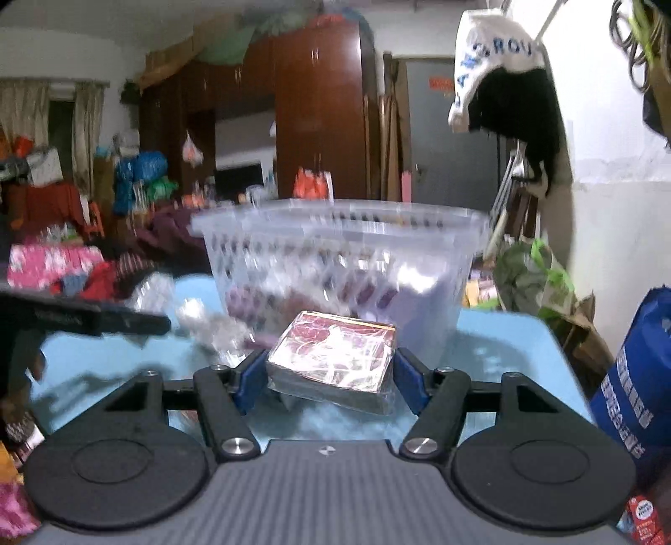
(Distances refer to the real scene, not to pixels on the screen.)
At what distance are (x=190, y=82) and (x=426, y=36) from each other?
2.411 meters

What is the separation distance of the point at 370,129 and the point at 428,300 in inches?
95.69

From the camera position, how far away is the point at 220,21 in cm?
221.6

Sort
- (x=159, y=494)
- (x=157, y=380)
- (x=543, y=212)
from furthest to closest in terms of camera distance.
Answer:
(x=543, y=212) > (x=157, y=380) > (x=159, y=494)

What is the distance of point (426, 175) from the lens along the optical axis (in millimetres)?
2481

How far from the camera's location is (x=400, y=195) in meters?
2.635

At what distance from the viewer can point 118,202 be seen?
2.756 m

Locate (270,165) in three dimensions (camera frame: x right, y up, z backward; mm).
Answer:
(-629, 1148, -2968)

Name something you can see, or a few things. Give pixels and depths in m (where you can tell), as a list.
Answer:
- clear slotted plastic basket [335,251]
- light blue worktop [503,347]: 0.289 m
- plastic-wrapped red-topped card pack [335,360]: 0.126 m

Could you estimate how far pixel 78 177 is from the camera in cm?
256.2

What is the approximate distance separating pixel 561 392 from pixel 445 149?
101.28 inches

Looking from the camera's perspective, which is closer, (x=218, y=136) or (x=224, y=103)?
(x=224, y=103)

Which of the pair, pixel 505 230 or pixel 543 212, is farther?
pixel 505 230

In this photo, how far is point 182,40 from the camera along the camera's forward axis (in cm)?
246.7

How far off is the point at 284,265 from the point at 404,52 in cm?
306.6

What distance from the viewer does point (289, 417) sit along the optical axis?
0.212 meters

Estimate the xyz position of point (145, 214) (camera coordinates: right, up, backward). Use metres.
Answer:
(-1.874, 0.656, -2.671)

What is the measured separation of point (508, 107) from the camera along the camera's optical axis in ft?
3.089
